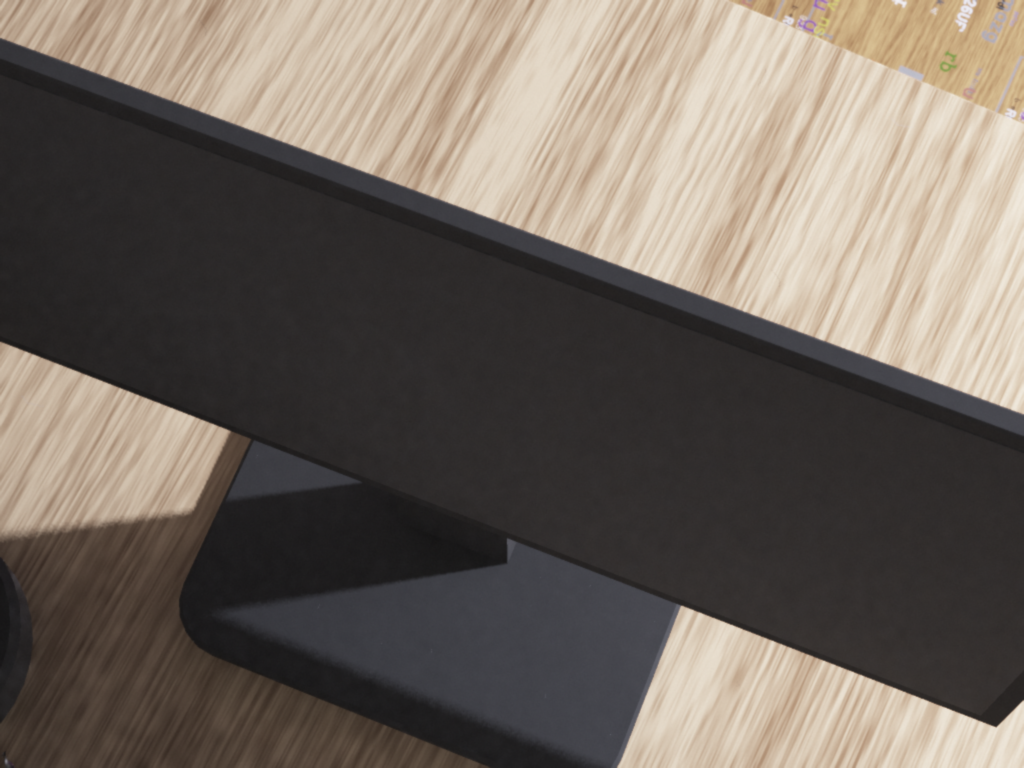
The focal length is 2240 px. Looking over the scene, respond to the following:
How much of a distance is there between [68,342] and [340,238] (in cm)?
27.4

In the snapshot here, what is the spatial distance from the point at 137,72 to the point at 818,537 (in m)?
0.506

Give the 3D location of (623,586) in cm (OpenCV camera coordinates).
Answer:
(5.2, 9.5, 104.6)

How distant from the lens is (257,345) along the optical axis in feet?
2.825

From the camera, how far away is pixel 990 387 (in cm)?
109.1

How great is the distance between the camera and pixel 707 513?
32.80 inches

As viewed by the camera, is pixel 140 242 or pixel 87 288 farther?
pixel 87 288

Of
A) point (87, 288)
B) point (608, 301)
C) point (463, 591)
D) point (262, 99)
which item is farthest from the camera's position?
point (262, 99)

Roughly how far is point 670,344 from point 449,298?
8.1 centimetres

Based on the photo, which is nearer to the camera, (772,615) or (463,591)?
(772,615)

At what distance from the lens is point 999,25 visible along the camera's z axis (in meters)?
1.903

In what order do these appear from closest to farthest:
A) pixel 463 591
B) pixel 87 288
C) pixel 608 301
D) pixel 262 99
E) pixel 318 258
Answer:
pixel 608 301
pixel 318 258
pixel 87 288
pixel 463 591
pixel 262 99

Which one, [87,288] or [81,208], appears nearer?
[81,208]

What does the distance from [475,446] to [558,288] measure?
0.189 meters

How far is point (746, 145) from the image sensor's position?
1.136 metres

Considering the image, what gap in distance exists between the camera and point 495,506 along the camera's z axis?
934 mm

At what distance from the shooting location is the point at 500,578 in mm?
1048

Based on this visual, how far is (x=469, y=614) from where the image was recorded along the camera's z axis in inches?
41.01

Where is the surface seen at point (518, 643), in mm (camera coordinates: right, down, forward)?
(3, 120, 1037)

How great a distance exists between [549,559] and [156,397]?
20.1cm

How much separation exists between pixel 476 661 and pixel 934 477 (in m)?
0.370

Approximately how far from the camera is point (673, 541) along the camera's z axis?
2.892 feet

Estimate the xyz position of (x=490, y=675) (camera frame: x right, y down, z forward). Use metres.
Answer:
(-0.010, 0.134, 1.032)
